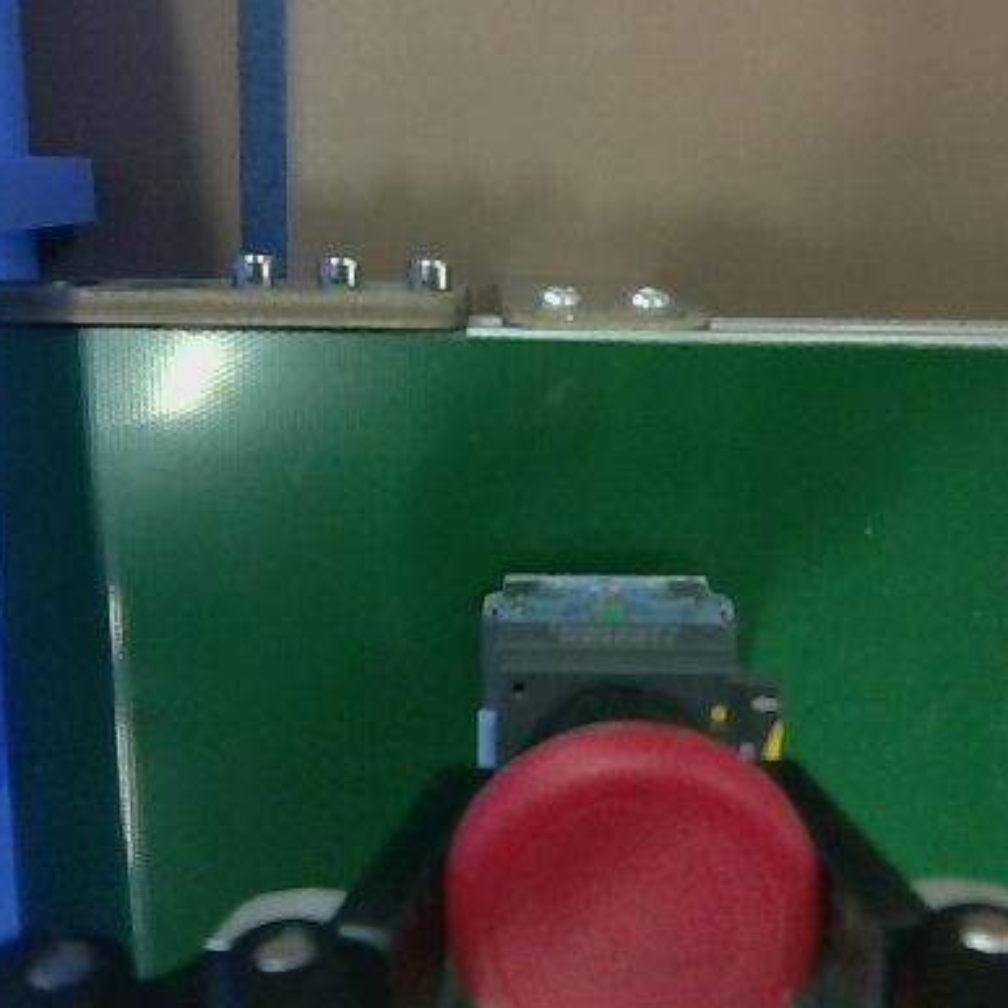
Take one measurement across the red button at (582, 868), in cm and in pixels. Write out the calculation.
Actual size ≈ 3.7 cm
Endpoints: (449, 868), (816, 868)
Size in pixels = 816 - 449 = 367 px
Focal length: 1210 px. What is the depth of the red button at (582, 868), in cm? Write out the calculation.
Distance from the camera = focal length * actual size / size in pixels = 1210 * 3.7 / 367 = 12.2 cm
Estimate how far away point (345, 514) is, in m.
0.194
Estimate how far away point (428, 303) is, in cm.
18.9
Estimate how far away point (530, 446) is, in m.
0.193
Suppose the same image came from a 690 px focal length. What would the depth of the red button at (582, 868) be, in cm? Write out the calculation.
Distance from the camera = focal length * actual size / size in pixels = 690 * 3.7 / 367 = 7.0 cm
